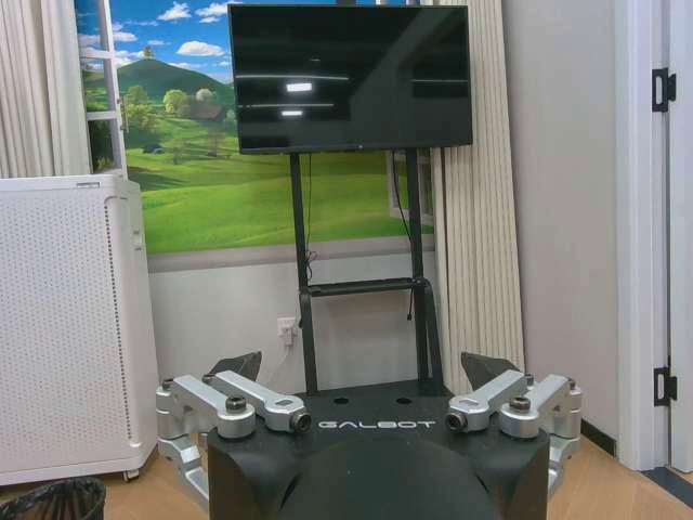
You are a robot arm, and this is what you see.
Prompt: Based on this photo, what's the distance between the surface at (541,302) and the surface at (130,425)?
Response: 1.68 metres

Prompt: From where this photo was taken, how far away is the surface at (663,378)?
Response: 1.35 metres

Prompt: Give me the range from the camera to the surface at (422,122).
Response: 1.74 metres

